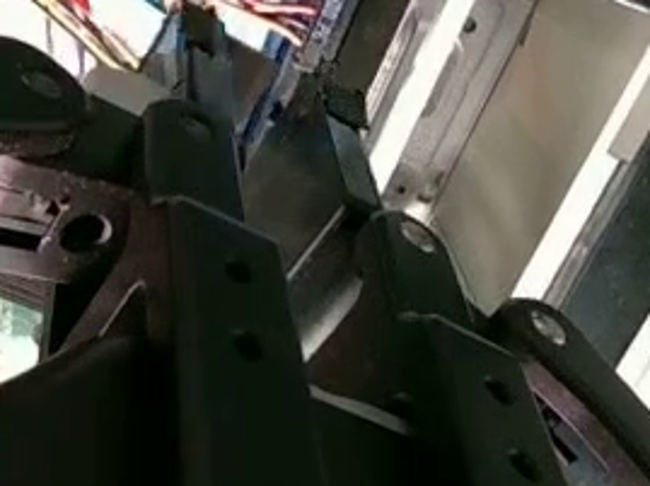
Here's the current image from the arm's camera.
> Estimate the camera's range to the spot at pixel (515,233). Answer in mm. Number only.
305
> Range to the spot at pixel (610,426) in mm? Number only.
114
> Determine whether the spot at pixel (556,397) is positioned at a distance of less than 200 mm from the camera. Reply YES or NO.
YES.
> Estimate depth: the spot at pixel (117,281). Answer in mm. Number only.
104
> Is the spot at pixel (339,148) more distant from the camera than 68 mm? Reply YES or NO.
YES.
> The spot at pixel (515,233) and the spot at pixel (339,148): distance in mm? Number only.
172
> farther from camera: the spot at pixel (397,308) or the spot at pixel (397,15)?
spot at pixel (397,15)
